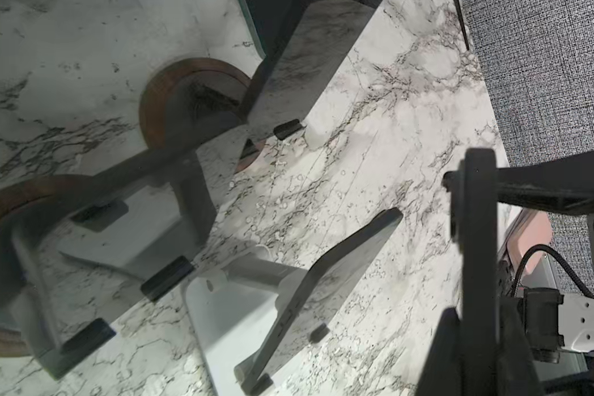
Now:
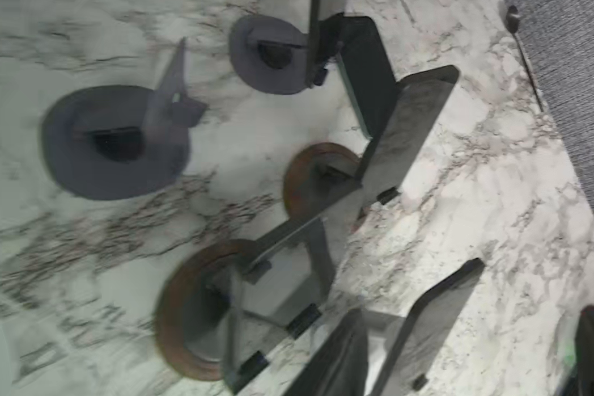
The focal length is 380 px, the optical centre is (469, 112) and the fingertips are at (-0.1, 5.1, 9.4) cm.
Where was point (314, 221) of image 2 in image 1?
[186, 154]
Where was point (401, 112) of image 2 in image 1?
[309, 32]
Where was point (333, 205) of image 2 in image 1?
[215, 136]
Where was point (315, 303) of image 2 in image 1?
[186, 254]
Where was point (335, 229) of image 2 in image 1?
[217, 165]
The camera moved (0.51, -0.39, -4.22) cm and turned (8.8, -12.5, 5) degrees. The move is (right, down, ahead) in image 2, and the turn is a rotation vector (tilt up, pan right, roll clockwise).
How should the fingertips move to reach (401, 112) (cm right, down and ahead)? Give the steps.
In image 1: (309, 32)
Lens distortion: small, but non-square pixels can throw off triangulation
Depth ≈ 27.1 cm
Right of the camera = (x - centre x) · depth / focal length = (401 - 469) · 27.1 / 380 = -4.8 cm
Down from the camera = (y - centre y) · depth / focal length = (112 - 112) · 27.1 / 380 = 0.0 cm
From the fingertips = (right, down, depth) - fingertips = (-4.8, 0.0, 27.1) - (-0.1, 5.1, 9.4) = (-4.7, -5.1, 17.7) cm
Between the fingers? no
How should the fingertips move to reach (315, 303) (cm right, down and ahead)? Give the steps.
In image 1: (186, 254)
Lens distortion: small, but non-square pixels can throw off triangulation
Depth ≈ 29.0 cm
Right of the camera ≈ -11.8 cm
Down from the camera ≈ 13.6 cm
From the fingertips = (right, down, depth) - fingertips = (-11.8, 13.6, 29.0) - (-0.1, 5.1, 9.4) = (-11.7, 8.5, 19.6) cm
Between the fingers? no
